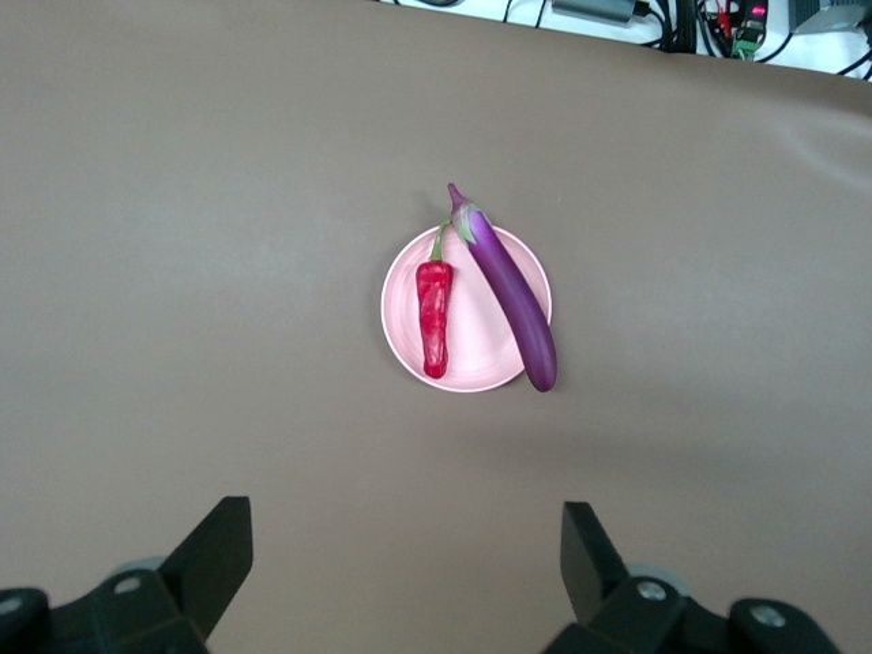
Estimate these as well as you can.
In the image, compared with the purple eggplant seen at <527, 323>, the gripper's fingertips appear lower.
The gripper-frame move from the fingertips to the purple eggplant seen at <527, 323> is 0.106 metres right, 0.036 metres up and 0.422 metres forward.
